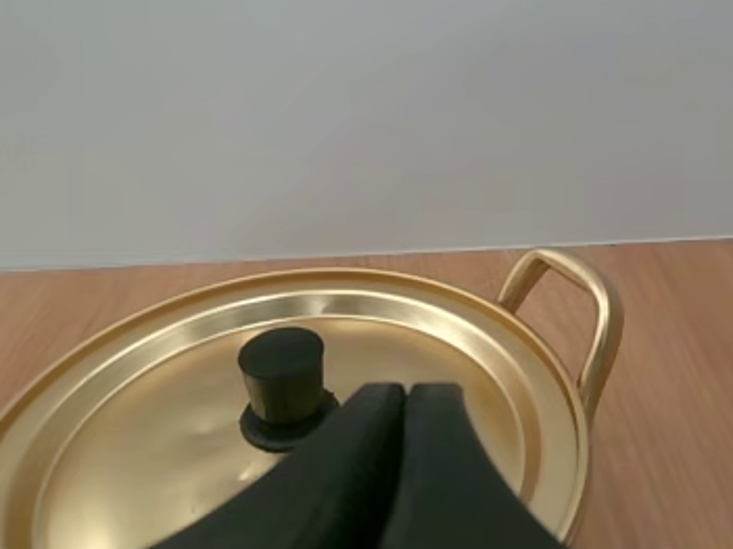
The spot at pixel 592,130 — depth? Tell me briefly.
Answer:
The spot at pixel 592,130 is at a depth of 16.1 inches.
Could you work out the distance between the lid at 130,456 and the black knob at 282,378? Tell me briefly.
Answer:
The 3D distance between the lid at 130,456 and the black knob at 282,378 comes to 1.9 inches.
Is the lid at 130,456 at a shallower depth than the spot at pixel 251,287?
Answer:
Yes.
